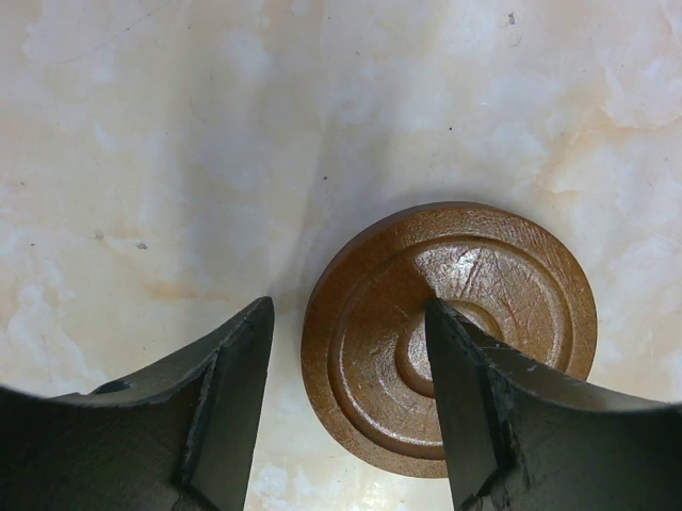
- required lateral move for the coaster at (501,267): right
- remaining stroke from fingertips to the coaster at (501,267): 0.9cm
